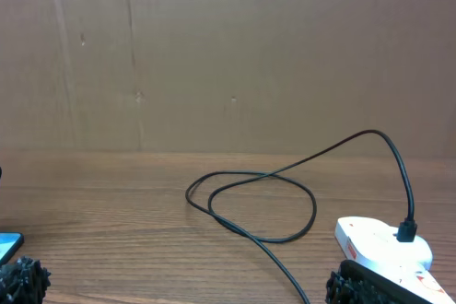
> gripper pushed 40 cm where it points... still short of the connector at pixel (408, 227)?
No.
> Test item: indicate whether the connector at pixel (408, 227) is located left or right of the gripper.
From what I can see, right.
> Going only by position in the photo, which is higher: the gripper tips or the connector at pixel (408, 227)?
In the photo, the connector at pixel (408, 227) appears higher than the gripper tips.
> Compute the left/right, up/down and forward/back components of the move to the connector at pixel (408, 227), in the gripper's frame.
Move the gripper 20.5 cm to the right, 9.9 cm down and 16.1 cm forward.
